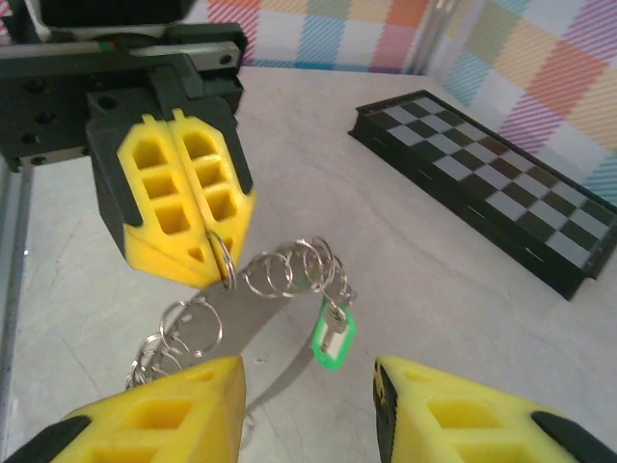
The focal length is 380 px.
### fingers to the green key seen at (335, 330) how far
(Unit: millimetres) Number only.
73

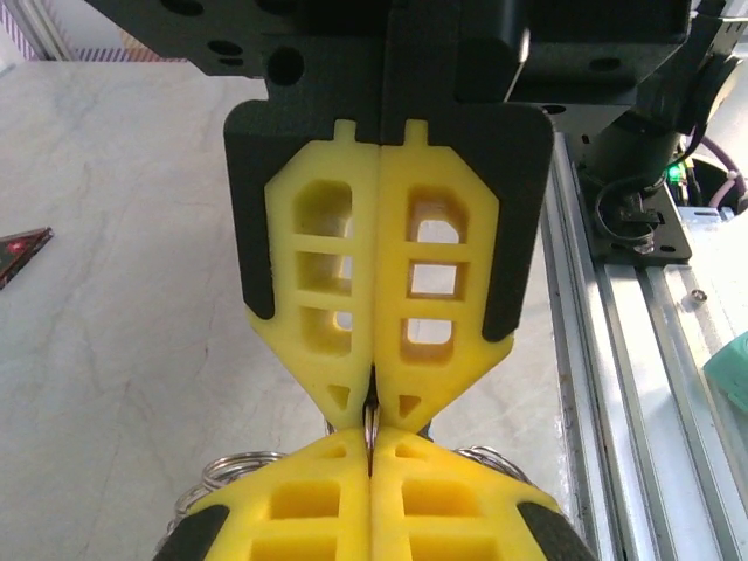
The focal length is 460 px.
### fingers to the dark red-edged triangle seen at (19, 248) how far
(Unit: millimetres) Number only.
425

